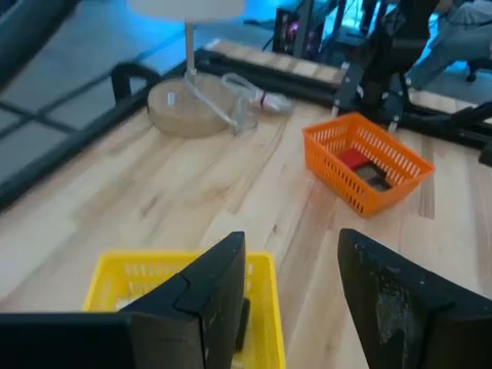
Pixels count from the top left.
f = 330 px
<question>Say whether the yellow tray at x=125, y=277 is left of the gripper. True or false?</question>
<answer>True.</answer>
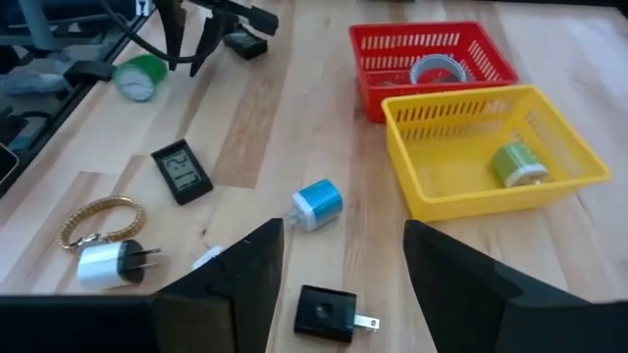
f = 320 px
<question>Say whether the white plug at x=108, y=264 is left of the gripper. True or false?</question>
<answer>True.</answer>
